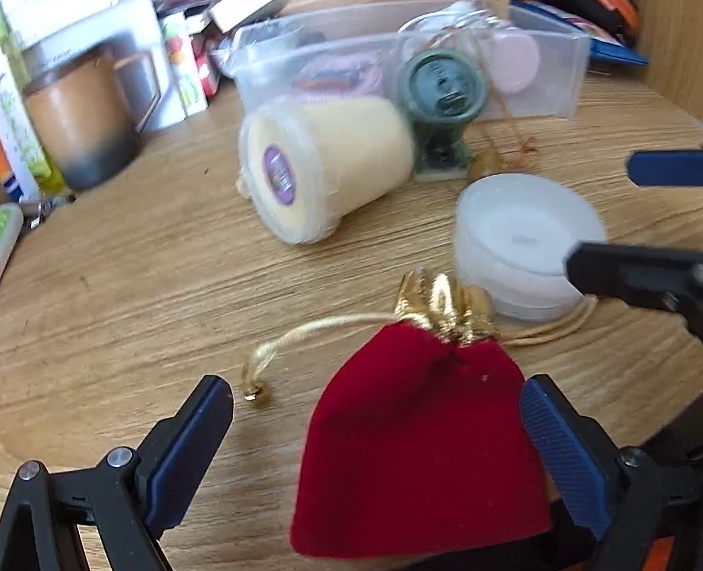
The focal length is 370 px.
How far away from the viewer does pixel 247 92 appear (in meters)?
0.18

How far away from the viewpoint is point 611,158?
190 mm

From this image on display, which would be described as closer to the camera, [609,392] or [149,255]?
[609,392]

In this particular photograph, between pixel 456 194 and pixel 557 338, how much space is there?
0.290 feet

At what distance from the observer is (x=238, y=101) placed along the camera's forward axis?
0.30 metres

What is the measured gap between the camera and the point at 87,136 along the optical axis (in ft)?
0.68

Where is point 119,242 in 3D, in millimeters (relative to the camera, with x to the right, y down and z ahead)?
(-135, -24, 185)

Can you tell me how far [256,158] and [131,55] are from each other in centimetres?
18.4

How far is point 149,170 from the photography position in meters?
0.24

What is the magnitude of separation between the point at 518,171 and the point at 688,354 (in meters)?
0.13

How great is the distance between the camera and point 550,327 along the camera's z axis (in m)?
0.12

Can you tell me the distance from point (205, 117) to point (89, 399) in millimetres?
258

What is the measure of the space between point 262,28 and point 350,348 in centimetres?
29.0

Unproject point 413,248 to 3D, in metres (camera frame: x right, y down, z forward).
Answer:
(0.026, -0.016, 0.153)

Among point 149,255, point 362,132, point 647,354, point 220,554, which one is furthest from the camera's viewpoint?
point 149,255

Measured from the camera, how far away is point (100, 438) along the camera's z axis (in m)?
0.11

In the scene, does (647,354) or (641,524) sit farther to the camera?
(647,354)

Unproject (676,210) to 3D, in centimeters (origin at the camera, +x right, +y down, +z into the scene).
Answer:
(18.9, -4.5, 15.4)

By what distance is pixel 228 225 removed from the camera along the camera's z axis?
180 mm

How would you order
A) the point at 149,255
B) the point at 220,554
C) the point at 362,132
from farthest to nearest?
the point at 149,255 > the point at 362,132 > the point at 220,554

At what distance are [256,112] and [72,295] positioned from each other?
0.14 m

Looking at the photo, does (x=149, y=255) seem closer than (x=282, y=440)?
No

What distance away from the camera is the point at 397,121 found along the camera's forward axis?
0.511 feet
